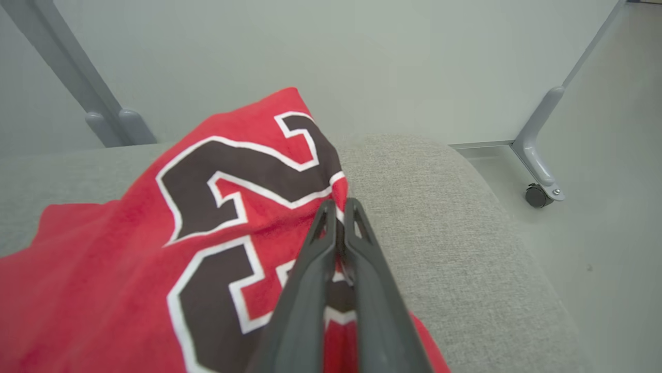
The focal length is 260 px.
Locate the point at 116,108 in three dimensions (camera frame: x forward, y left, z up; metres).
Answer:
(0.495, 0.428, 0.153)

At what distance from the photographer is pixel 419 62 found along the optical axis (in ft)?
1.683

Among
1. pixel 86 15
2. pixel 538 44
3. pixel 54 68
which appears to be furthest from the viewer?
pixel 538 44

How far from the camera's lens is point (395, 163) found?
24.9 centimetres

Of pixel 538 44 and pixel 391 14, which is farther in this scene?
pixel 538 44

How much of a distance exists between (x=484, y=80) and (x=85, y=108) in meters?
0.841

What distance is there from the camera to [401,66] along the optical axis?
1.689ft

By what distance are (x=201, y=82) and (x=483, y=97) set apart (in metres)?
0.621

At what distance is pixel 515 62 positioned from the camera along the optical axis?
21.29 inches

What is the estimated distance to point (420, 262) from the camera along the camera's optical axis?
0.178m

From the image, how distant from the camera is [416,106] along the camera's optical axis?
597 mm

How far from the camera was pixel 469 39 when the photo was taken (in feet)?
1.603

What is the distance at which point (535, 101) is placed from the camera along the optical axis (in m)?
0.632

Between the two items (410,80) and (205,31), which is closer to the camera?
(205,31)

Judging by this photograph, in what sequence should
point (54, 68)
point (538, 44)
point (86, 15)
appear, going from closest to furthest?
point (86, 15) → point (54, 68) → point (538, 44)

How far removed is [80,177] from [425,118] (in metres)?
0.635

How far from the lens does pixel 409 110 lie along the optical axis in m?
0.603

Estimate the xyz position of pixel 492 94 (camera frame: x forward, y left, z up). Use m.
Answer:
(0.599, -0.383, 0.215)

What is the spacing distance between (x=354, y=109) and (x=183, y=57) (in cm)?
34.7

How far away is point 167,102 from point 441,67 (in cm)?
56.2

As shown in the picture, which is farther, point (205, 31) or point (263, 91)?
point (263, 91)

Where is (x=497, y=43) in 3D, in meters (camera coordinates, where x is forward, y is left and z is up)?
(0.504, -0.337, 0.285)

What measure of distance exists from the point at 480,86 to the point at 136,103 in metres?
0.734
